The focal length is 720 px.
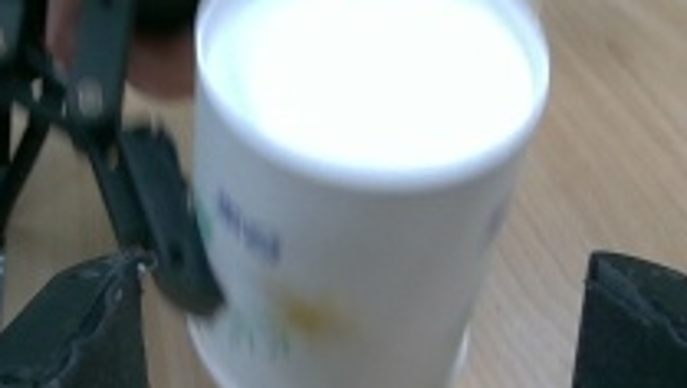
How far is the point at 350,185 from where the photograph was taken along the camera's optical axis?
0.321ft

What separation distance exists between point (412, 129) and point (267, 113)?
21mm

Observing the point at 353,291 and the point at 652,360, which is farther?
the point at 353,291

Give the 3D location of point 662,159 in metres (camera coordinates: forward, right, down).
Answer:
(0.339, 0.146, -0.015)

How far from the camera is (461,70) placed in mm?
111

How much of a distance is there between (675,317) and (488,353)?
207 millimetres

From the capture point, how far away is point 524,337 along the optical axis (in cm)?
28.3

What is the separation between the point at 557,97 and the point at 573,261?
11.1 centimetres

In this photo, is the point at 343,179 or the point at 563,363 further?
the point at 563,363

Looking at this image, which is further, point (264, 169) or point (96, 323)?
point (264, 169)

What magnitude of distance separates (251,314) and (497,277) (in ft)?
0.665

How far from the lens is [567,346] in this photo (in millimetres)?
277

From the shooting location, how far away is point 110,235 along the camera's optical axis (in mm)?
367

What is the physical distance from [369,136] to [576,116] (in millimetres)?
292

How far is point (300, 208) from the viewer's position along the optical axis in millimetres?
102

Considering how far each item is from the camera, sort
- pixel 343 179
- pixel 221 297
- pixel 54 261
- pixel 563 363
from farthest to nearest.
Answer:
pixel 54 261, pixel 563 363, pixel 221 297, pixel 343 179

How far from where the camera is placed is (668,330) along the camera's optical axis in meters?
0.080

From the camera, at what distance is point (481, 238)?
116mm

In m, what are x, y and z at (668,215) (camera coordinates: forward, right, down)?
(0.314, 0.139, 0.010)

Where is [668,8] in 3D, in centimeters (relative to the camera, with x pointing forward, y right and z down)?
(42.0, 18.1, -10.3)

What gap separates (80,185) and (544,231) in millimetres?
251

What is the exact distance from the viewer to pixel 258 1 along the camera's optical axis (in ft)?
0.381

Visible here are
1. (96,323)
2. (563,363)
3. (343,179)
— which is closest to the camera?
(96,323)
